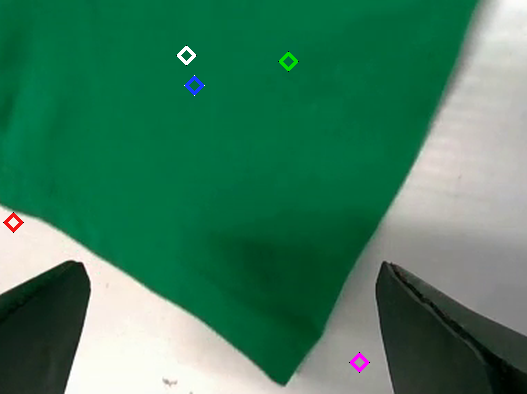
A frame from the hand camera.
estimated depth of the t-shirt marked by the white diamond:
0.187 m
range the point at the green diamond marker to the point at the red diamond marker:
0.163 m
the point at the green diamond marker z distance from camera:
0.173 m
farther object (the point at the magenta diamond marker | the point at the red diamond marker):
The point at the red diamond marker
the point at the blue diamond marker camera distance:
0.189 m
